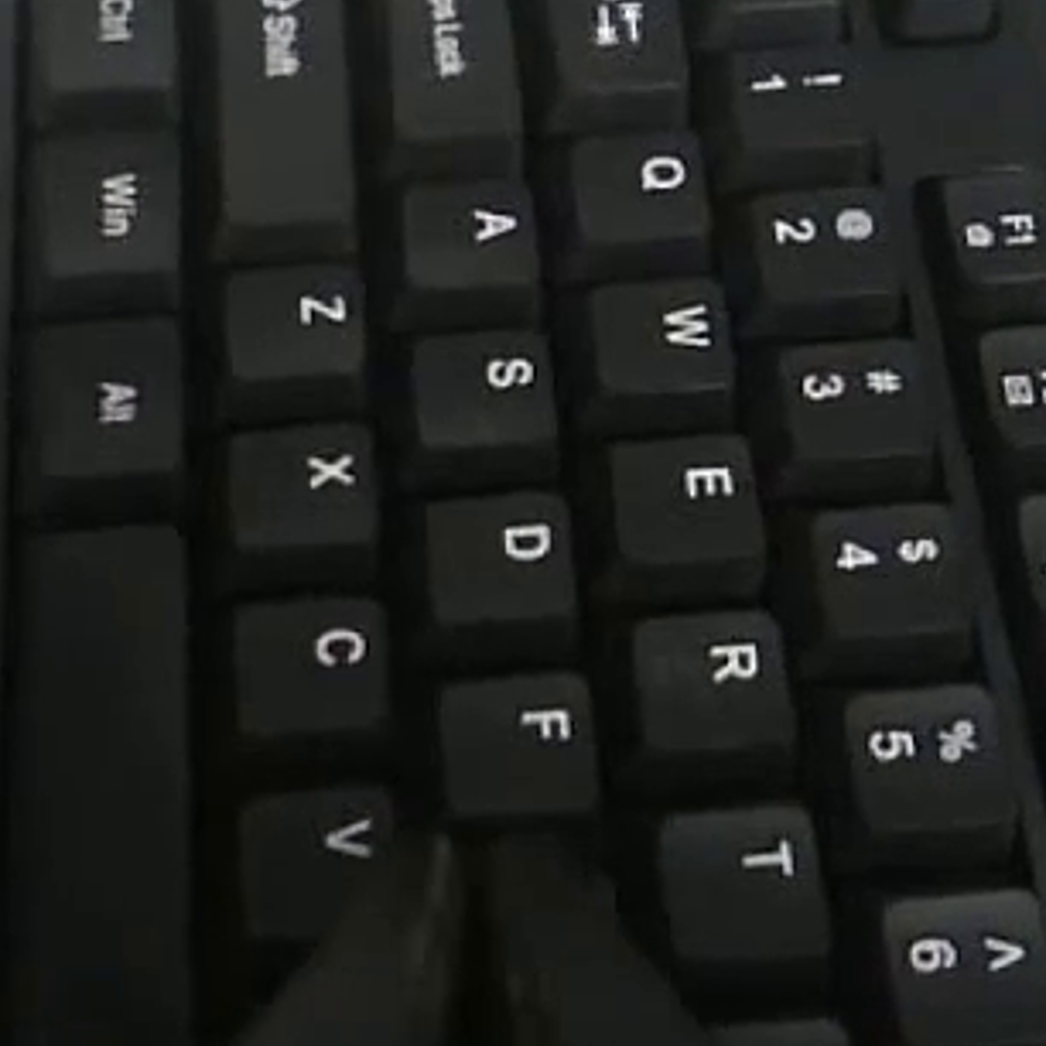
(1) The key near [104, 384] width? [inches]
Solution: 0.6 in
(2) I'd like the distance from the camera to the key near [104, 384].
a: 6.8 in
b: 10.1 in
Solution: a
